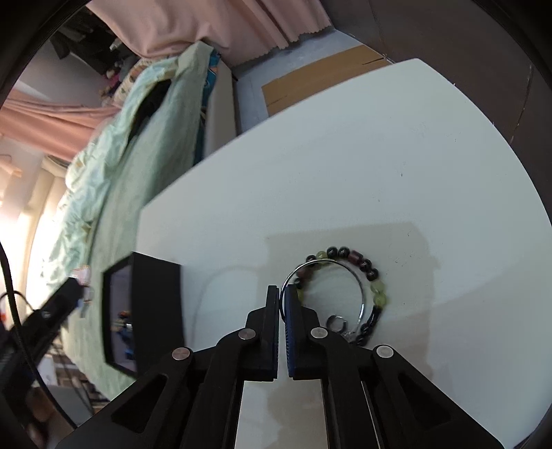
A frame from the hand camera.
more remote of the spot at <422, 344> and the spot at <343, 158> - the spot at <343, 158>
range to the spot at <311, 61> - 91 centimeters
the spot at <414, 103> depth value - 12 centimeters
true distance the spot at <358, 186> to the spot at <343, 158> - 3 centimeters
